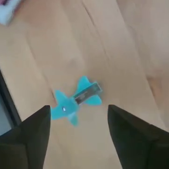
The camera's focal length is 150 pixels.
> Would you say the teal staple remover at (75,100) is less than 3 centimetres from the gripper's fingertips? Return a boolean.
false
